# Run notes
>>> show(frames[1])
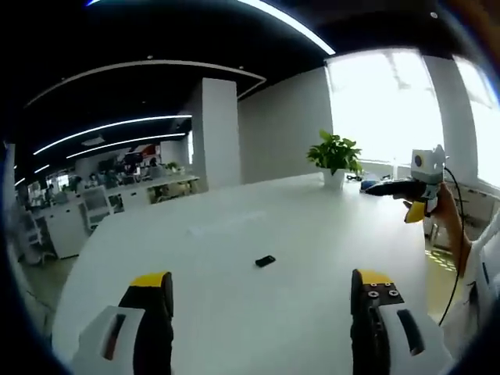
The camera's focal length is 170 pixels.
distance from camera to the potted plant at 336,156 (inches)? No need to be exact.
35
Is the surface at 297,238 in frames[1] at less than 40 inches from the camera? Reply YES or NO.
YES.
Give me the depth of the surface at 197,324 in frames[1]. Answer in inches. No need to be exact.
7
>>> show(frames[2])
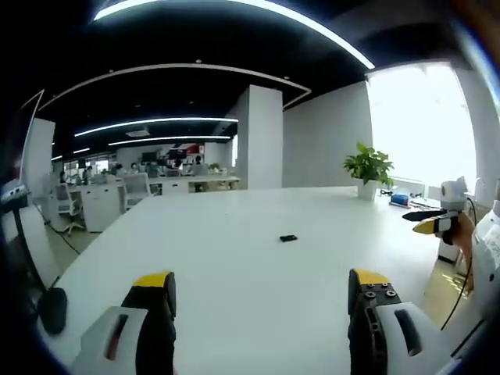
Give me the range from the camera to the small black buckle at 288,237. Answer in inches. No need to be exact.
16
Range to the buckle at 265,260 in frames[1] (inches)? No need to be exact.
13
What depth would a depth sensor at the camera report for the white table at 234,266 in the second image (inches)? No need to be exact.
11
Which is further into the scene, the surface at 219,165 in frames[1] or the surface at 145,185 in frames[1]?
surface at 219,165 in frames[1]
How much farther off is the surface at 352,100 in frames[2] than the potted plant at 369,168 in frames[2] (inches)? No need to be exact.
50
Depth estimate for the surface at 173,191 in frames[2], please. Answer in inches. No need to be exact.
88
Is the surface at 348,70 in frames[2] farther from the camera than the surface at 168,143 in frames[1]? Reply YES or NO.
NO.
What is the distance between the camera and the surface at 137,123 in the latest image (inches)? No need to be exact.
146
